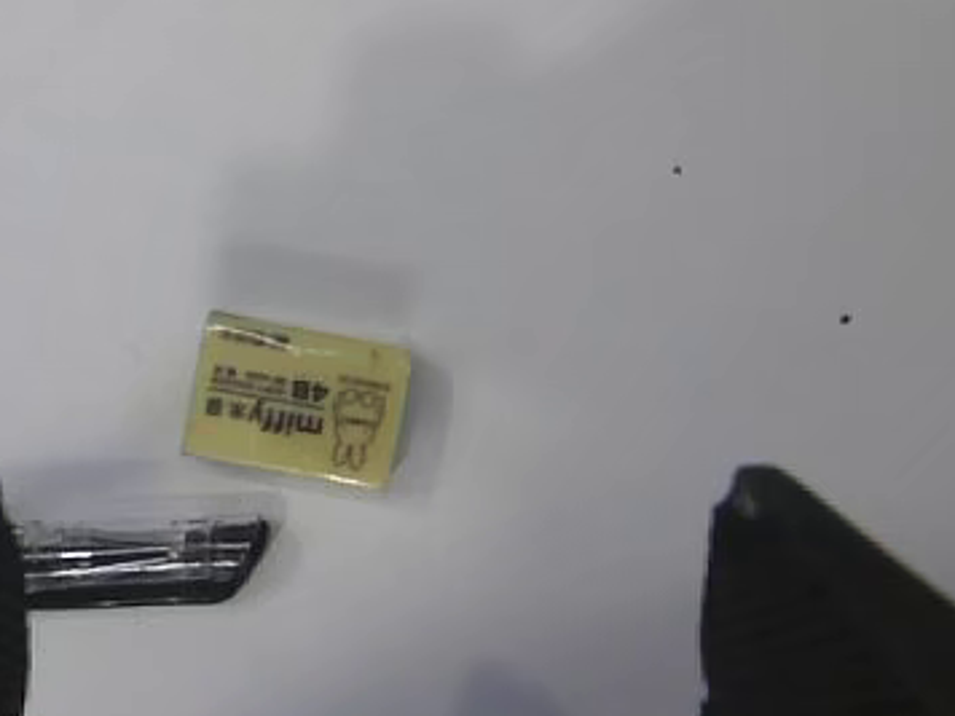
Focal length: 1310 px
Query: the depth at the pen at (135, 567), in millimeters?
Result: 201 mm
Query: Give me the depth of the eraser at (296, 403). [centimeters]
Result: 19.9 cm
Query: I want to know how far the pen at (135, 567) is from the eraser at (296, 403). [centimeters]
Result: 3.5 cm
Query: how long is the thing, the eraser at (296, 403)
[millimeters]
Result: 33 mm
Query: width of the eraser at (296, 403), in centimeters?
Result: 2.2 cm
